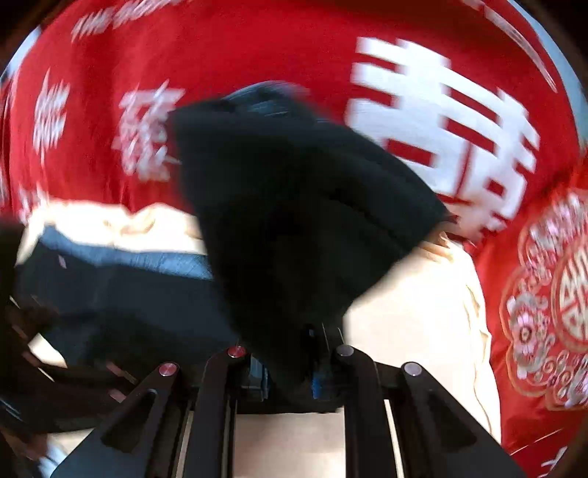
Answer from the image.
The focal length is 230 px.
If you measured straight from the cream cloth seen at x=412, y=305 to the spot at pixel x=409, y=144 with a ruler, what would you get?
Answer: Roughly 20.5 centimeters
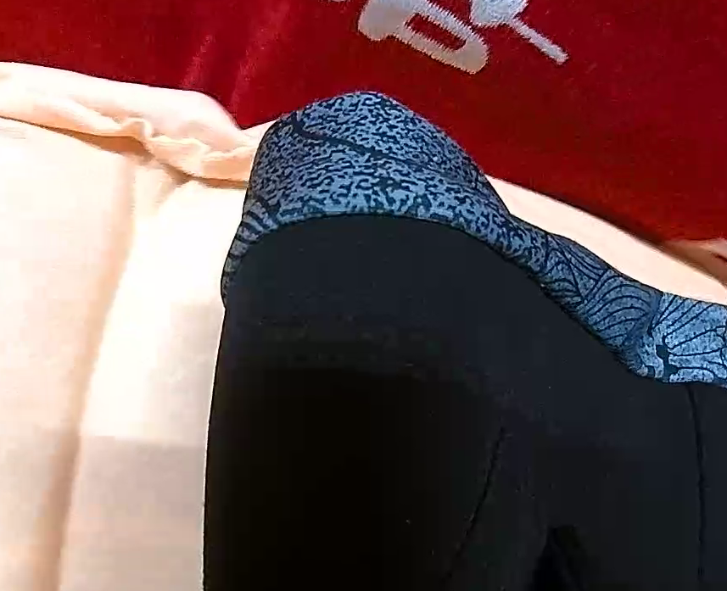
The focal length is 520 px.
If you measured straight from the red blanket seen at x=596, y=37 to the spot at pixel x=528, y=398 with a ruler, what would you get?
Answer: Roughly 22.8 centimeters
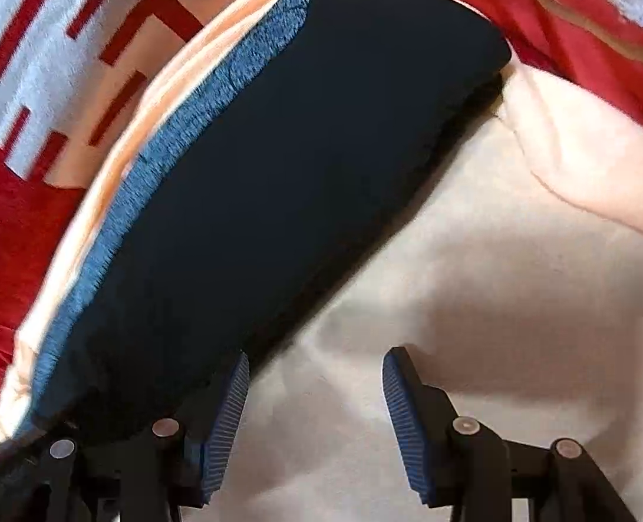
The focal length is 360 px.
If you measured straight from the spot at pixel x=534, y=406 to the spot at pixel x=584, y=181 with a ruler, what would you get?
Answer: Roughly 7.6 centimeters
